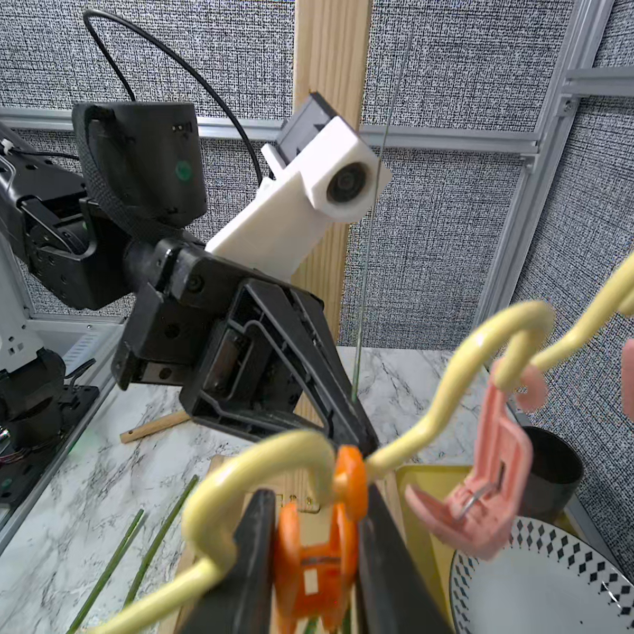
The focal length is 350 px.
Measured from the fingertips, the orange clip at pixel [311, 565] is 2.1 centimeters away.
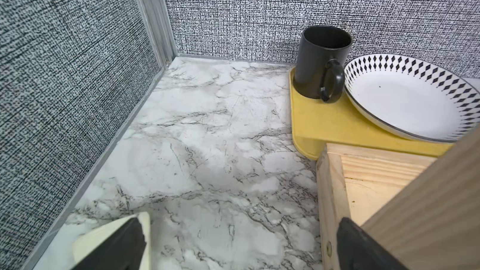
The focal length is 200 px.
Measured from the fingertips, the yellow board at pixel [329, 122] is 27.8 centimeters away.
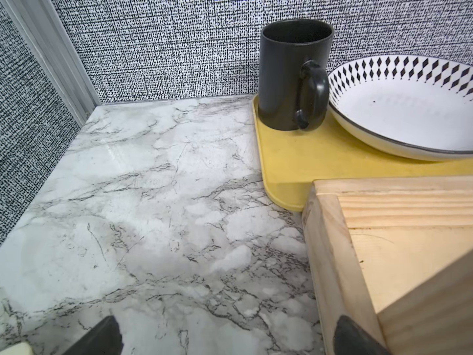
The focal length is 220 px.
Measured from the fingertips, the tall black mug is 24.2 centimeters away.
